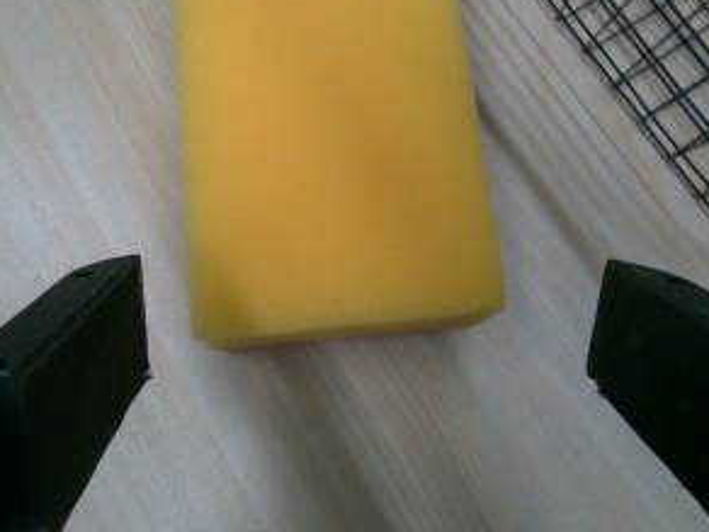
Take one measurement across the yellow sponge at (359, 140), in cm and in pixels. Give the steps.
Actual size ≈ 6.9 cm
Edge pixels: (182, 150), (478, 134)
Size in pixels = sqrt((478 - 182)^2 + (150 - 134)^2) = 296 px
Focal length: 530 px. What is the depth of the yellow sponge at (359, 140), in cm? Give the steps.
Distance = focal length * actual size / size in pixels = 530 * 6.9 / 296 = 12.4 cm
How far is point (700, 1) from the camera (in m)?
0.156
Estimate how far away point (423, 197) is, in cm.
11.8
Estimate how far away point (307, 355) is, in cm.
14.1
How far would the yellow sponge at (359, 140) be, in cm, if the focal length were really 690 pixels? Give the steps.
Distance = focal length * actual size / size in pixels = 690 * 6.9 / 296 = 16.1 cm
